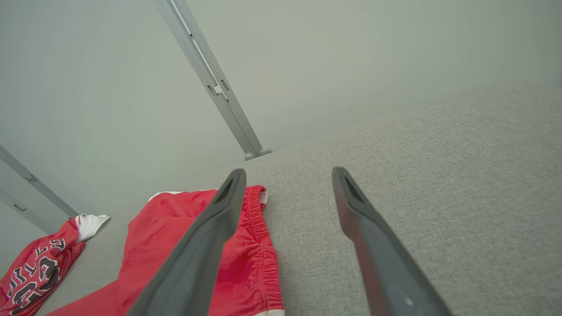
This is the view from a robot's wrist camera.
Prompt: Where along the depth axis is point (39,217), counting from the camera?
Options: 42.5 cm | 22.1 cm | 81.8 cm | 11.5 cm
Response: 81.8 cm

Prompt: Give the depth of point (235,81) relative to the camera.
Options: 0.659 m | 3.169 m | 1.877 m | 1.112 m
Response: 0.659 m

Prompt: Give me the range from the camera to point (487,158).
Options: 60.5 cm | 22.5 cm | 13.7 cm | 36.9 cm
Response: 22.5 cm

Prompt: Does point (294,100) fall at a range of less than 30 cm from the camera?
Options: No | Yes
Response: No

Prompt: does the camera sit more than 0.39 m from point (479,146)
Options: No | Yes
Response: No

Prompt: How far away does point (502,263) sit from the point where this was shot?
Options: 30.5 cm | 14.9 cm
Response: 14.9 cm

